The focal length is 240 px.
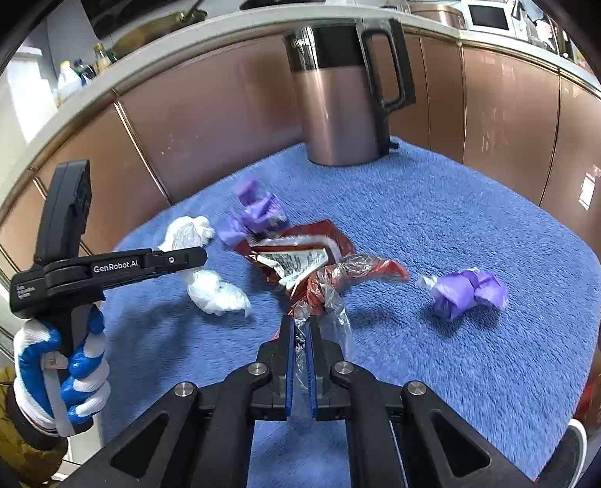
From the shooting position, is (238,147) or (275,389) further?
(238,147)

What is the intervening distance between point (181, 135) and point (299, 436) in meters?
0.522

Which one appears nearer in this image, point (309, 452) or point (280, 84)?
point (309, 452)

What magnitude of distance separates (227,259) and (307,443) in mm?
206

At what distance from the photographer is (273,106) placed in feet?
1.533

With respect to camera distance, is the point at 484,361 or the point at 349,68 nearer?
the point at 484,361

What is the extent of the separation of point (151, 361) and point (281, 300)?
15.0 cm

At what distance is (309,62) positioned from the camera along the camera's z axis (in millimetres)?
269

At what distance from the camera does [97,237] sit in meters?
0.403

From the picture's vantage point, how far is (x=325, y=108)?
0.313 meters

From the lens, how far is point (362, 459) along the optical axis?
36 millimetres

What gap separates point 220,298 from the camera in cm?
17.4

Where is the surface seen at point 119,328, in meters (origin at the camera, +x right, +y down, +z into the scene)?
(-0.232, 0.102, 0.220)

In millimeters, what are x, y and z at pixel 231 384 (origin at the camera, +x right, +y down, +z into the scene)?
(-22, 45, 64)

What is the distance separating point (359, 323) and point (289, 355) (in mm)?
102

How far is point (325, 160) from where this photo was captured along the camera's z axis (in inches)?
14.63

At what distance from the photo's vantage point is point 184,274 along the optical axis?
0.580 feet

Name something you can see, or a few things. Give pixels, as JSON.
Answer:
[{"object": "red-and-clear wrapper", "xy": [340, 279]}]
